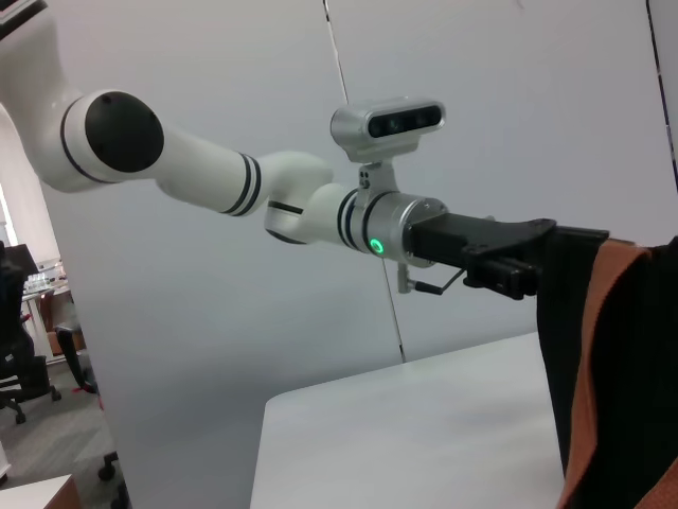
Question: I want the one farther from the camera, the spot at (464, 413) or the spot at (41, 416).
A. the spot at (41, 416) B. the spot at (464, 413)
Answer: A. the spot at (41, 416)

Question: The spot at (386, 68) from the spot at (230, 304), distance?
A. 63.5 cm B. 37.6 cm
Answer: B. 37.6 cm

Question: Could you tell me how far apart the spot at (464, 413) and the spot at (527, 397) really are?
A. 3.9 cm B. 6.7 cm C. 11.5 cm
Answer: B. 6.7 cm

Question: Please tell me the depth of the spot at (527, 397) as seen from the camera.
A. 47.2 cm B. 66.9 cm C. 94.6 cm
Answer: B. 66.9 cm

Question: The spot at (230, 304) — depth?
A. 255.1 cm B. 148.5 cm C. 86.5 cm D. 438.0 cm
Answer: C. 86.5 cm

